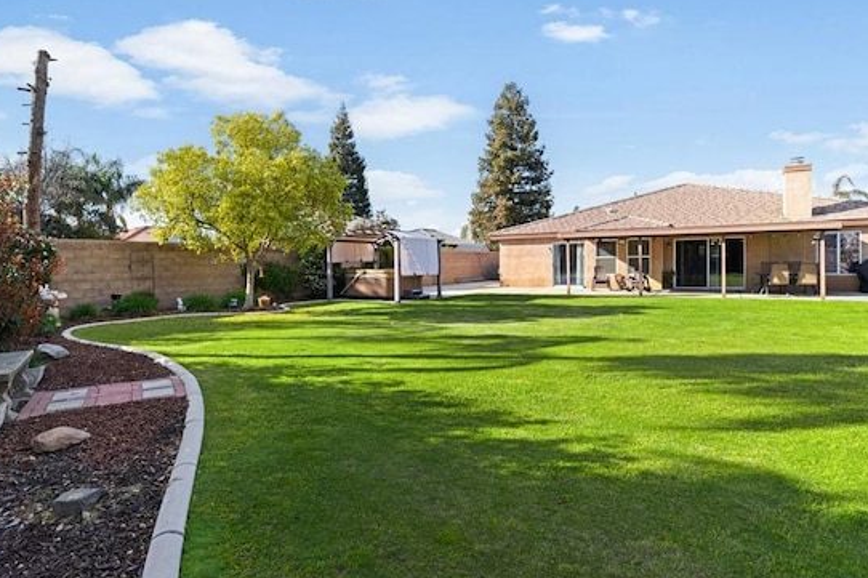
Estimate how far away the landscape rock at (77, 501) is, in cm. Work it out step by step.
Endpoints: (52, 503), (102, 494)
Actual size ~ 29.4 cm
Apparent size = sqrt((102 - 52)**2 + (503 - 494)**2) = 51 px
Focal length ~ 570 px
Distance = focal length * actual size / apparent size = 570 * 29.4 / 51 = 328.6 cm
